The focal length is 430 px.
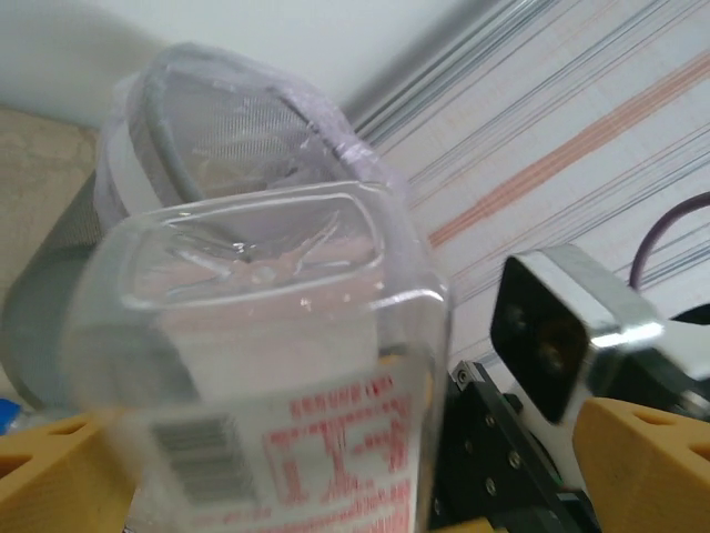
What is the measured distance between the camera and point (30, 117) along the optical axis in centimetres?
52.7

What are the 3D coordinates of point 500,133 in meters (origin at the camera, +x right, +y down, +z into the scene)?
(0.254, -0.219, 0.729)

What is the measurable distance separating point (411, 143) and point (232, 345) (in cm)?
78.2

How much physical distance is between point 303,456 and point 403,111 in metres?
0.798

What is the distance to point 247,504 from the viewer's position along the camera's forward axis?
8.7 cm

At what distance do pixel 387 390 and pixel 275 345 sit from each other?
0.023m

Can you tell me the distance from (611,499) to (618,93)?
734 millimetres

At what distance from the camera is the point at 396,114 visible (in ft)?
2.655

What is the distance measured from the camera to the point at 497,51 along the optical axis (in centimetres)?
72.8

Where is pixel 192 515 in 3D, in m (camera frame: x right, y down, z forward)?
(-0.032, 0.051, 0.087)

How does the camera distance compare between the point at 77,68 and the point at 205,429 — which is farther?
the point at 77,68

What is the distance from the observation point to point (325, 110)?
0.440m

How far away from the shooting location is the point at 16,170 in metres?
0.474

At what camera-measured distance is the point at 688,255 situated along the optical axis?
597 mm

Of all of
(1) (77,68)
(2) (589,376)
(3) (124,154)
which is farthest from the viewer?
(1) (77,68)

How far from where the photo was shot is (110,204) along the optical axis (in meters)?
0.260

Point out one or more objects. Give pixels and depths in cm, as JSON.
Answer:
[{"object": "bin", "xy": [199, 122], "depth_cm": 38.9}]

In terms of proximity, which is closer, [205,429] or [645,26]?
[205,429]
